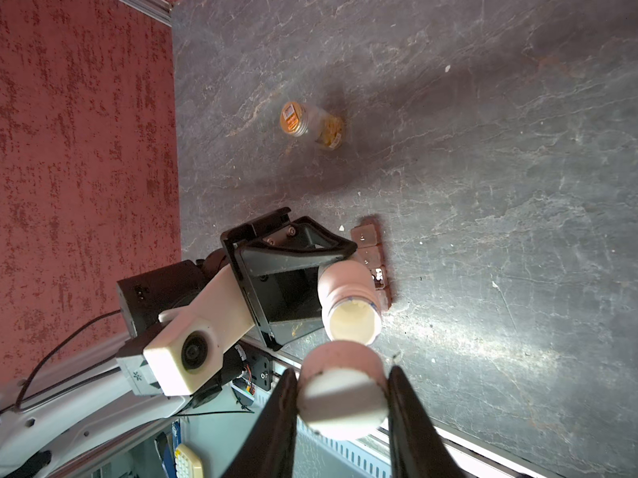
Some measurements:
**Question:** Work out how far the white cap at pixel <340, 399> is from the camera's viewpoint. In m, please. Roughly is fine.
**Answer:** Around 0.09 metres.

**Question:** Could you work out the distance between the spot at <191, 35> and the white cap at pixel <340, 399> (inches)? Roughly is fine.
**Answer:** The distance is about 31 inches.

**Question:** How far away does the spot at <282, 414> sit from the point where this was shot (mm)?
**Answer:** About 75 millimetres from the camera.

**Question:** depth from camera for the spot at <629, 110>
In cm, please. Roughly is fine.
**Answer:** Roughly 22 centimetres.

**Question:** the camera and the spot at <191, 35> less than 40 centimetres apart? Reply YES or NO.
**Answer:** NO.

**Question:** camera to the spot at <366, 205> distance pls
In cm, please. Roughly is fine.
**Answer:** The depth is 39 centimetres.

